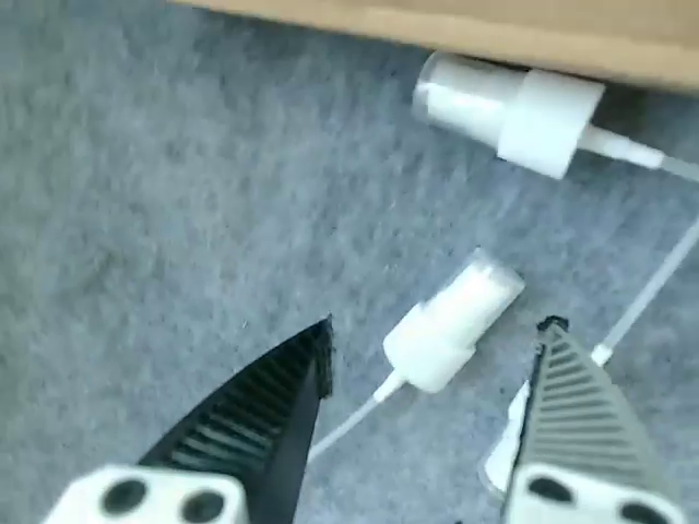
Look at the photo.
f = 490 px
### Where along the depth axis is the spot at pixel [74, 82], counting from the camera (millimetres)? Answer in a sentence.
The depth of the spot at pixel [74, 82] is 166 millimeters.

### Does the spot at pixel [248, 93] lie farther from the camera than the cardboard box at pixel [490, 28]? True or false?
True

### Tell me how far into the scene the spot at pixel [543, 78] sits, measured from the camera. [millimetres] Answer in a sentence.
The spot at pixel [543, 78] is at a depth of 111 millimeters.

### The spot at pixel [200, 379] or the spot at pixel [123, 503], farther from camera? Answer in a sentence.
Of the spot at pixel [200, 379] and the spot at pixel [123, 503], the camera is farther from the spot at pixel [200, 379].

